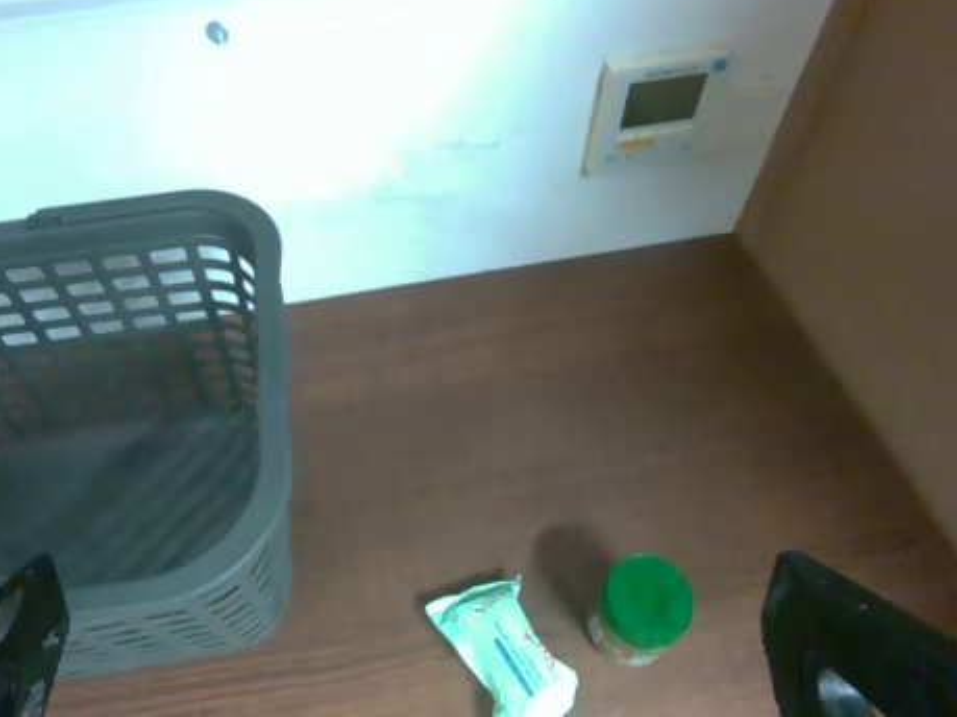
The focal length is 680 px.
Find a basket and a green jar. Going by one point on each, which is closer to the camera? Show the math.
Basket: pixel (23, 376), depth ≈ 60.1 cm
Green jar: pixel (641, 620), depth ≈ 49.8 cm
Comparison: 49.8 < 60.1
Answer: green jar
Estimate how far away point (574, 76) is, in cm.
63.6
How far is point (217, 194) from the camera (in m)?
0.501
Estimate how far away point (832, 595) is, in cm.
8.0
